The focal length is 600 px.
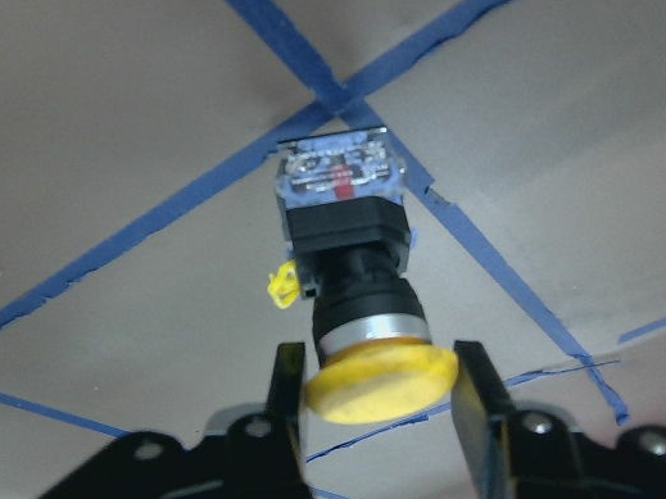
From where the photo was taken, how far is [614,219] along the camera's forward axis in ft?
0.84

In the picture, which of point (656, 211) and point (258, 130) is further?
point (656, 211)

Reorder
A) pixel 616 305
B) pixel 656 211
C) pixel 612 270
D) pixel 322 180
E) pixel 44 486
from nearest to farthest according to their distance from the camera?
pixel 322 180 → pixel 656 211 → pixel 612 270 → pixel 616 305 → pixel 44 486

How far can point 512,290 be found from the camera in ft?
0.95

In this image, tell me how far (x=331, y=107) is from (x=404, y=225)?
0.165 ft

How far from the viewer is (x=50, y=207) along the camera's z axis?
209mm

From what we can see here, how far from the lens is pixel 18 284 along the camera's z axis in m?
0.24

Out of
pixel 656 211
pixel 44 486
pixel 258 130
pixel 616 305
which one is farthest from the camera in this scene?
pixel 44 486

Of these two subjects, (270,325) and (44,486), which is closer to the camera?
(270,325)

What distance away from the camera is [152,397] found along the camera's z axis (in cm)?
32.5

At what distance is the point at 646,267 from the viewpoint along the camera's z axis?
0.940 feet

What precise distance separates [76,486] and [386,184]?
104 mm

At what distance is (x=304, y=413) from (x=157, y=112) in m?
0.10

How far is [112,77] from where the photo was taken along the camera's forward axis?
17.3cm

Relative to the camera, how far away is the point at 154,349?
0.29m

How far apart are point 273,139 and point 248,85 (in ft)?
0.07

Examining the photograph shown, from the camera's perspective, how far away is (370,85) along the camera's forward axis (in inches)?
7.30

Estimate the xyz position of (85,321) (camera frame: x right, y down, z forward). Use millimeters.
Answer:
(-108, 31, 264)

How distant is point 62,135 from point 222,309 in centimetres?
11.0

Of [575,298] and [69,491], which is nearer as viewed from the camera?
[69,491]

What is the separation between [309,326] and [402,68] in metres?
0.14

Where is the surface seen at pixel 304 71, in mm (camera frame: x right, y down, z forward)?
(-8, -54, 179)

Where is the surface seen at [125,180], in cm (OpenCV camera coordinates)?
(-7.1, -2.4, 20.4)
